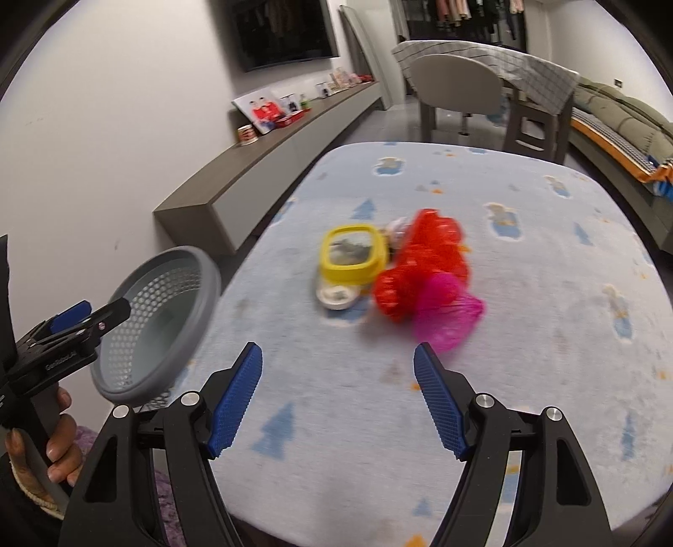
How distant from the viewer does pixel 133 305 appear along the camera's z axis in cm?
36.7

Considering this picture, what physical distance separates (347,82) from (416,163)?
210.3 centimetres

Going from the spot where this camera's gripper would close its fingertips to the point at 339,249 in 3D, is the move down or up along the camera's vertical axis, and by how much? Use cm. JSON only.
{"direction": "up", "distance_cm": 7.8}

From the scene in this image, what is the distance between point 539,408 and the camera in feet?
0.497

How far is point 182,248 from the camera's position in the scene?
0.357 m

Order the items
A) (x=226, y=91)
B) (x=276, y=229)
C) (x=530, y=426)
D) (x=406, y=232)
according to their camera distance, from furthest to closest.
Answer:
(x=226, y=91), (x=276, y=229), (x=406, y=232), (x=530, y=426)

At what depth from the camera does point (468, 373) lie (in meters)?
0.191

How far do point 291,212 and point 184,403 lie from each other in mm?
358

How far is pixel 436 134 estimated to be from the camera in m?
1.745

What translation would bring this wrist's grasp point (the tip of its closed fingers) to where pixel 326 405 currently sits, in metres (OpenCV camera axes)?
(-0.010, 0.060, 0.068)

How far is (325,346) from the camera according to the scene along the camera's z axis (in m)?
0.234

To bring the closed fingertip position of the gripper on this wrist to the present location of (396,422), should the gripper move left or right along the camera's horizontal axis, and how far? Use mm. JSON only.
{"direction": "right", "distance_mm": 45}

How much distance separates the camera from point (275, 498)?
0.148 meters

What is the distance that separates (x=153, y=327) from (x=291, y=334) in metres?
0.356

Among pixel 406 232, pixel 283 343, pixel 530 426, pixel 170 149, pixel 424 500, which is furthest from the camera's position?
pixel 170 149

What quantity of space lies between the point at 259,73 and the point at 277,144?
666 millimetres

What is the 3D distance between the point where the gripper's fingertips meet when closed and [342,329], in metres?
0.113

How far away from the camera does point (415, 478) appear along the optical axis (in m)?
0.146

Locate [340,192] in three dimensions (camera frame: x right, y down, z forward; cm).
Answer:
(0.5, -15.6, 40.5)

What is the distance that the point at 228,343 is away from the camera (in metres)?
0.253

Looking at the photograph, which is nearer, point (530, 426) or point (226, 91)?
point (530, 426)

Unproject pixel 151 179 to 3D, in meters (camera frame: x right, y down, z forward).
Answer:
(-0.659, -0.381, 0.683)

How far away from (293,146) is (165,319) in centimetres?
87.1

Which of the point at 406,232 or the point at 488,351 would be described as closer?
the point at 488,351

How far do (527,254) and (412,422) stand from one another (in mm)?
244

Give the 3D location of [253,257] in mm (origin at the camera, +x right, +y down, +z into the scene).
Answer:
(-114, -40, 335)

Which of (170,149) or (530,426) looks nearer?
(530,426)
